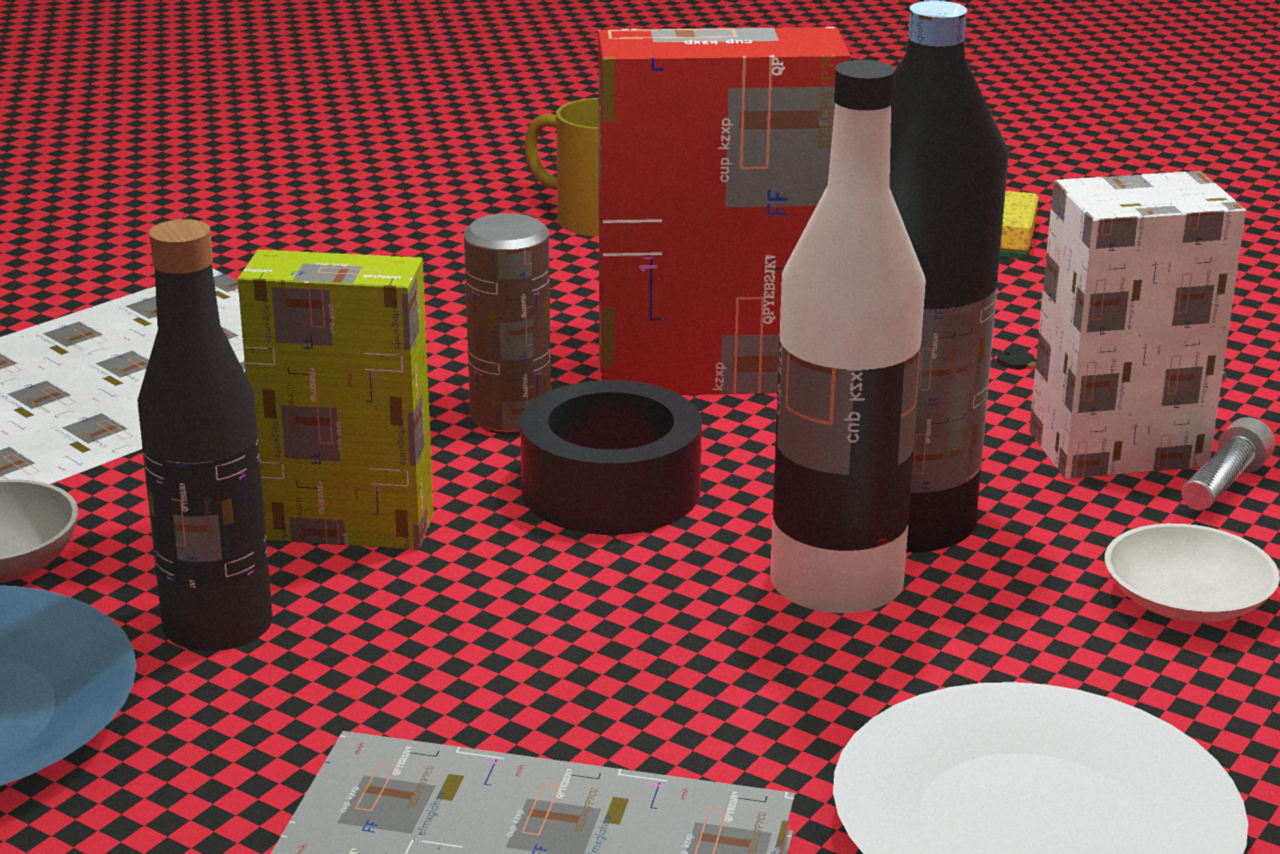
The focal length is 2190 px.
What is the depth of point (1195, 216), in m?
1.285
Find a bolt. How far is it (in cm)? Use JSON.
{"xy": [1230, 461], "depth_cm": 132.6}
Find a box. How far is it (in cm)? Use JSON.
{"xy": [1134, 322], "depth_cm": 131.0}
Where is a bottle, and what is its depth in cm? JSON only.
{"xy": [201, 457], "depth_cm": 112.2}
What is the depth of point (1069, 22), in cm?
221.0
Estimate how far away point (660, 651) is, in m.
1.178
